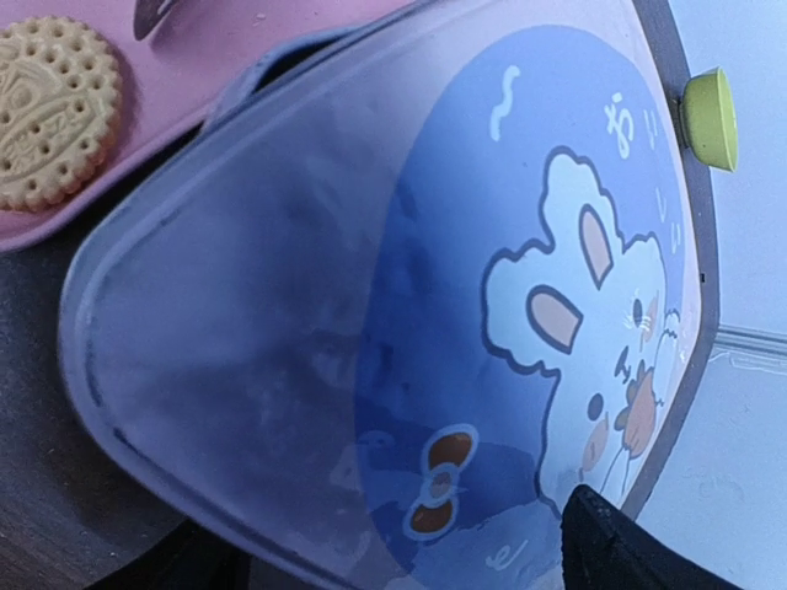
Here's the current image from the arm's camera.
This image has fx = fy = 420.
- Relative to the claw's center line in the wrist camera, how far up or down is the small green bowl at (708,107)? Answer in centimeters.
- 12.9 centimeters up
- Compute the displacement from the fingertips to the round tan cookie at (78,86) in the end-effector frame. Answer in centimeters.
- 7.6 centimeters to the left, 10.3 centimeters up, 1.8 centimeters forward
- How far left/right must the TCP travel to sit in line with the small green bowl at (708,107)? Answer in centimeters.
- 29.0 centimeters to the right
- Along the approach axis only, how far from the fingertips to the small green bowl at (708,107)? Answer in centimeters.
- 27.6 centimeters
